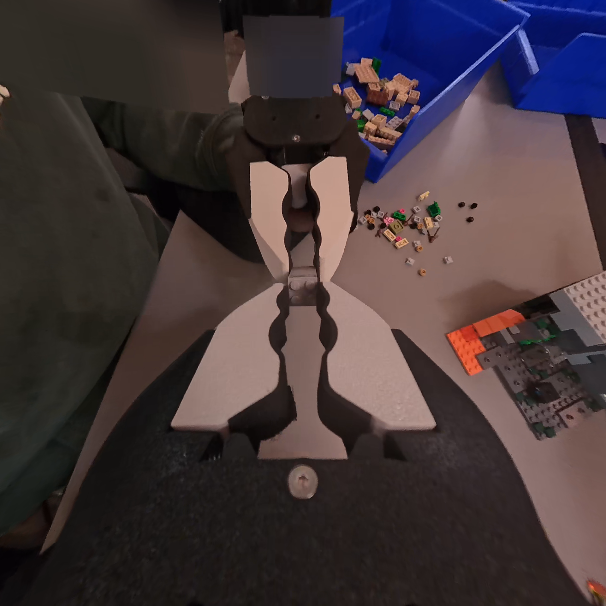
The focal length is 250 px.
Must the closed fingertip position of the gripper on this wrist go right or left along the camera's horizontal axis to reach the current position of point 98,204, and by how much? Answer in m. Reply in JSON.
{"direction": "left", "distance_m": 0.182}

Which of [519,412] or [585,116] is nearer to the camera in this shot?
[519,412]

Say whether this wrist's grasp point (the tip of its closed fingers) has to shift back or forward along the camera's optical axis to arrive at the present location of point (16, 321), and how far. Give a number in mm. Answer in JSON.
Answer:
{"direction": "forward", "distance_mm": 32}

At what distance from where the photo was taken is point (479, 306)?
0.31m

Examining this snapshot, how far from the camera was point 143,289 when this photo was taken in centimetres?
27.8

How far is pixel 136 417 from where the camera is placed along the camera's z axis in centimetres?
6.5

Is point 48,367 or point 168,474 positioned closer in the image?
point 168,474

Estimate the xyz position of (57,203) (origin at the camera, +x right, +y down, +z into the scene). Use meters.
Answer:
(-0.188, -0.076, 0.194)

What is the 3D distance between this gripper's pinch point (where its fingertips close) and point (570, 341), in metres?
0.32

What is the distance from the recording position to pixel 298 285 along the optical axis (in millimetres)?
138

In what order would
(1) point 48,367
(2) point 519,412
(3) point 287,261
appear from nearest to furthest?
(3) point 287,261 < (1) point 48,367 < (2) point 519,412

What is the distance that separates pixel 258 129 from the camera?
175 mm

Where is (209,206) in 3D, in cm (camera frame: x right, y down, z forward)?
(-11.4, -11.7, 30.9)

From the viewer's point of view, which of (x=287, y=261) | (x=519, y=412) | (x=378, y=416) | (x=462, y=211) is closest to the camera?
(x=378, y=416)

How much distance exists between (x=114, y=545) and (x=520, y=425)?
349 millimetres

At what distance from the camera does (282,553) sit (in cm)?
4.1

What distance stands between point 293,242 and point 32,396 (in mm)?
274

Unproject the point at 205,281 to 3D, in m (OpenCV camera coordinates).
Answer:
(-0.114, -0.026, 0.296)

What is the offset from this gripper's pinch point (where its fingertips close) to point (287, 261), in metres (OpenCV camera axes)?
(-0.010, -0.018, 0.018)

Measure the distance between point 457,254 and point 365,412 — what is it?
334 millimetres

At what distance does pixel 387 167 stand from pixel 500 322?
23.1cm

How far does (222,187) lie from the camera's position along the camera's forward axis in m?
0.30

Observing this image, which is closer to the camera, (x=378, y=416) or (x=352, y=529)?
(x=352, y=529)

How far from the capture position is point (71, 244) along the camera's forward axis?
0.674 ft

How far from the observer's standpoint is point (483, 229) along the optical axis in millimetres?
345

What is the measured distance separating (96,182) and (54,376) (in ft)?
0.56
